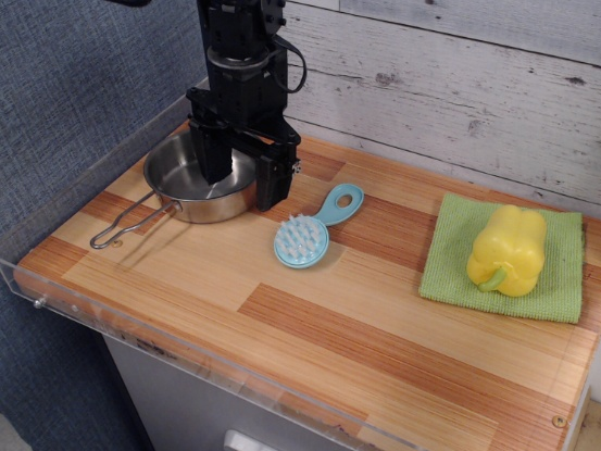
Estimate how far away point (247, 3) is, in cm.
40.0
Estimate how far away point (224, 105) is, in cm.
44.4
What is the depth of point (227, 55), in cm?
41.6
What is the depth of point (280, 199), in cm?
48.9
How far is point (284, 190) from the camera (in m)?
0.486
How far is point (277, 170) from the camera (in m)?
0.452
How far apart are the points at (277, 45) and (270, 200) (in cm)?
10.5
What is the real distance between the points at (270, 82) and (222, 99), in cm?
3.4
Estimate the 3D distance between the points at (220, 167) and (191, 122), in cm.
4.5
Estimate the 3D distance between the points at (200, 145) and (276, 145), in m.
0.065
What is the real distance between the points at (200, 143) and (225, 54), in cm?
8.2
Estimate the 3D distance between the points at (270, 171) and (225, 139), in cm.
5.1
